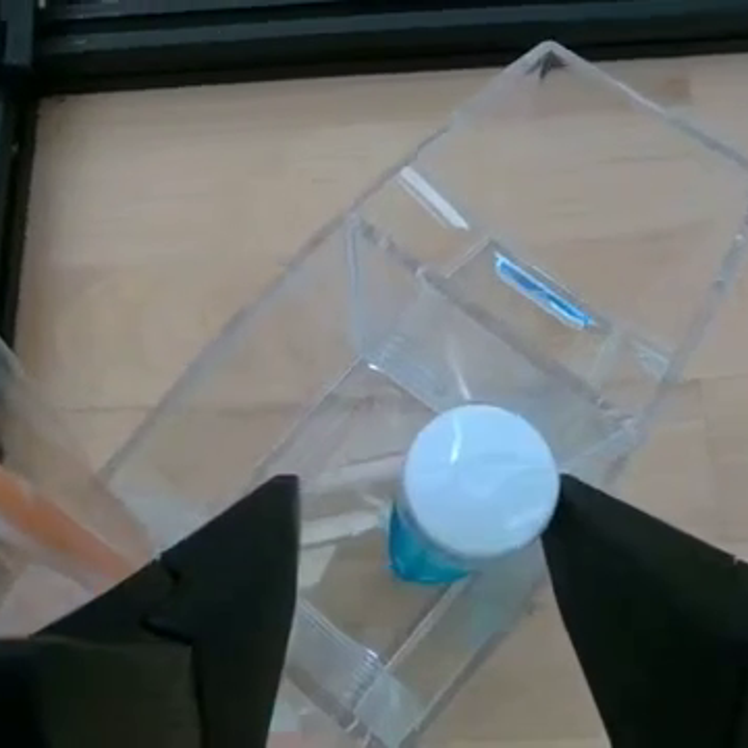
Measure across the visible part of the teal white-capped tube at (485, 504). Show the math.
Real size ≈ 2.0 cm
Edges: (402, 477), (546, 525)
Size in pixels = √((546 − 402)² + (525 − 477)²) = 152 px
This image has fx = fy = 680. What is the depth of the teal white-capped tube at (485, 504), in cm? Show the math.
Distance from the camera = focal length × real size ÷ size in pixels = 680 × 2.0 ÷ 152 = 8.9 cm
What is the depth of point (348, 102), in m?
0.232
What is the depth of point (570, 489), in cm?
9.9
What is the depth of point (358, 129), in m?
0.229
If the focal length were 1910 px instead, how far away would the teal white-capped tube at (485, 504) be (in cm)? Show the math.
Distance from the camera = focal length × real size ÷ size in pixels = 1910 × 2.0 ÷ 152 = 25.1 cm
